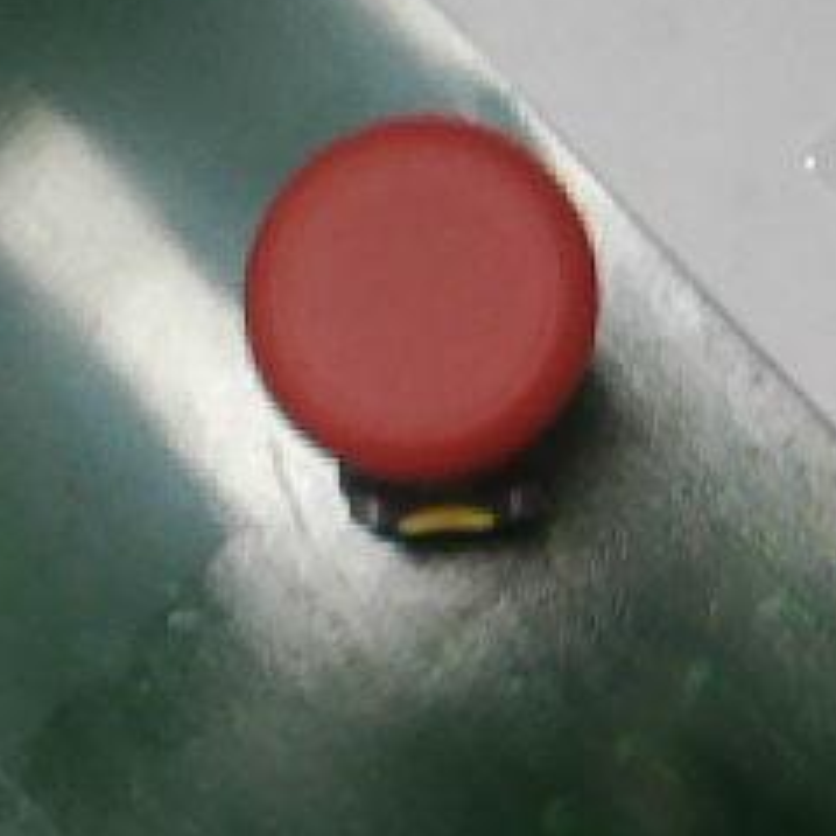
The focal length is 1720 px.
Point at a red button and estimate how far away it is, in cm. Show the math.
Pixel: (424, 274)
Edge pixels: (299, 173), (548, 422)
Apparent size = √((548 - 299)² + (422 - 173)²) = 352 px
Actual size ≈ 4.1 cm
Depth = focal length × actual size / apparent size = 1720 × 4.1 / 352 = 20.0 cm
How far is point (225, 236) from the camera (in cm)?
25.5
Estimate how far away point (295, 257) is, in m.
0.20
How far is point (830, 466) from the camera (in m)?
0.24
